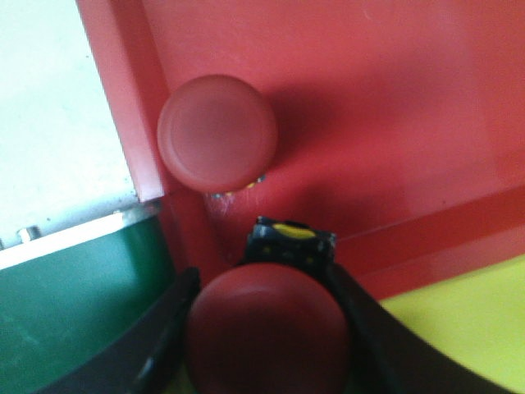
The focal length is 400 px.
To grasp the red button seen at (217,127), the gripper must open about 1.5 inches.
